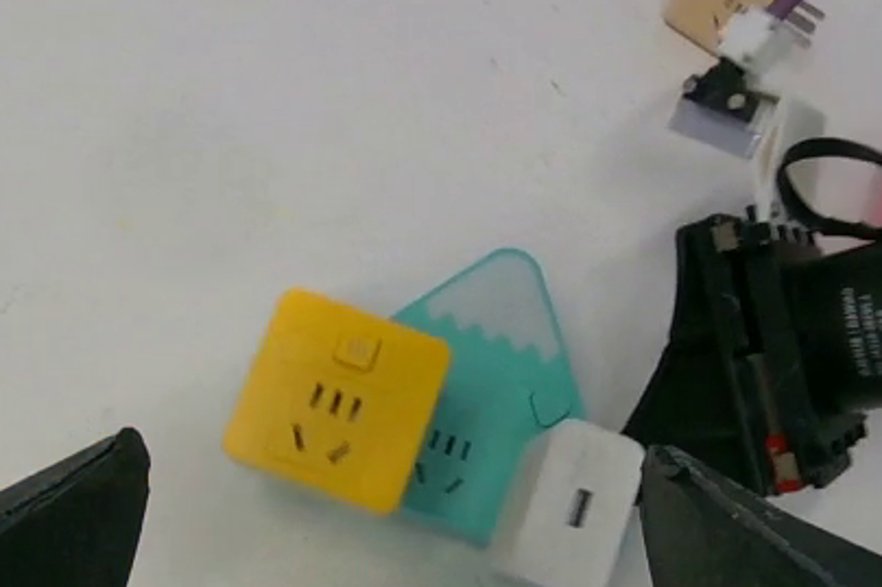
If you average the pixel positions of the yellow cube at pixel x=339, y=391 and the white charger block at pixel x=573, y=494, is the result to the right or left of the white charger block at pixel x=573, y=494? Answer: left
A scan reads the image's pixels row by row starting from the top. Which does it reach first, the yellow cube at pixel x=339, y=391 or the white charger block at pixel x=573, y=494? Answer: the yellow cube
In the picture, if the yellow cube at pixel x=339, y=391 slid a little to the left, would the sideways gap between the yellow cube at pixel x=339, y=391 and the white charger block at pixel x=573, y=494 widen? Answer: yes
